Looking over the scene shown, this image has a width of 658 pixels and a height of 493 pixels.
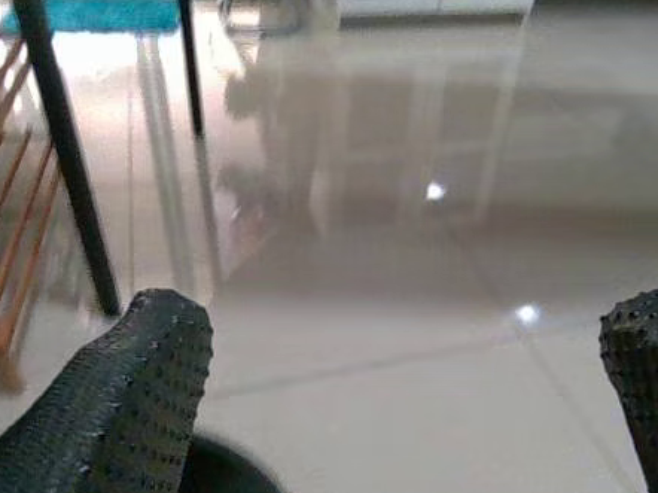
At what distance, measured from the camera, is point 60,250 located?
974mm

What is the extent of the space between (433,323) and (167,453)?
0.80 m

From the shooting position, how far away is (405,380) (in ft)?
2.56

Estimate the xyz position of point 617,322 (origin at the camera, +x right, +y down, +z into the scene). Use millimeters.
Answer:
(47, 12, 94)

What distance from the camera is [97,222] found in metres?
0.81

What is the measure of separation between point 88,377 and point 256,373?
2.410 feet

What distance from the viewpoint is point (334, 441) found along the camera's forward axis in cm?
70.5

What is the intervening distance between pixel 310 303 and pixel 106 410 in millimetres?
827

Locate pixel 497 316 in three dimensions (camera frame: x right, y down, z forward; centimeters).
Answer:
(25.0, 10.3, 87.0)

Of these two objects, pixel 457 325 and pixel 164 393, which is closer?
pixel 164 393

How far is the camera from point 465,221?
1.05 meters

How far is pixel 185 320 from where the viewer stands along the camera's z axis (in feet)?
0.30

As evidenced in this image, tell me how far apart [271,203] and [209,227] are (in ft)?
0.40

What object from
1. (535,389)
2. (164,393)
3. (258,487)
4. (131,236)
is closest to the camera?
(164,393)

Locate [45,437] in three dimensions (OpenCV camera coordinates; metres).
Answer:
(-0.029, 0.019, 0.063)

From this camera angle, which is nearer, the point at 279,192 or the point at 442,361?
the point at 442,361

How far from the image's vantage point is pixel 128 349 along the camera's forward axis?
7.7 centimetres

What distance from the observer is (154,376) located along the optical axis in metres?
0.08

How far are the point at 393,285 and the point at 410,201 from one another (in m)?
0.23

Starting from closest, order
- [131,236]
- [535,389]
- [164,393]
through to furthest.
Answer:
1. [164,393]
2. [535,389]
3. [131,236]

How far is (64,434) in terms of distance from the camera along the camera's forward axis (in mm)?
63

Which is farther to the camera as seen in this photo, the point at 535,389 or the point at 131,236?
the point at 131,236

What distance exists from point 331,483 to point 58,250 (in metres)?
0.59
